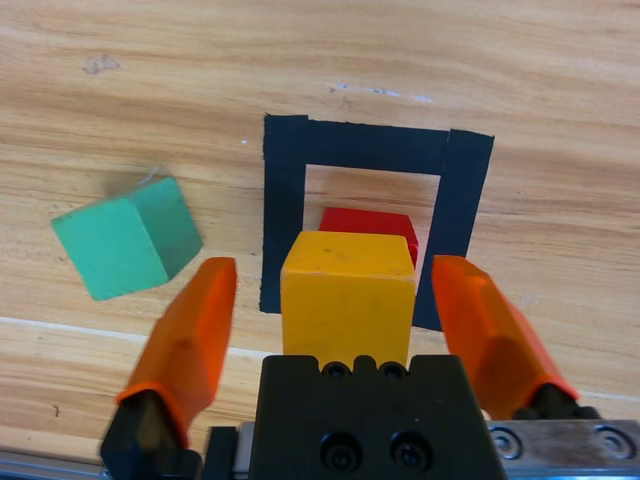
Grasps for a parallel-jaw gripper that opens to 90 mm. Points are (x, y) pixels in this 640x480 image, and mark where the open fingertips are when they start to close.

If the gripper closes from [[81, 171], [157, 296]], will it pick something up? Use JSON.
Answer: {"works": true}

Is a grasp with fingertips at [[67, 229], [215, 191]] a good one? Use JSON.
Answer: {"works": true}

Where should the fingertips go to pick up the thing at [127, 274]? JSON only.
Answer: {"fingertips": [[82, 194], [197, 275]]}

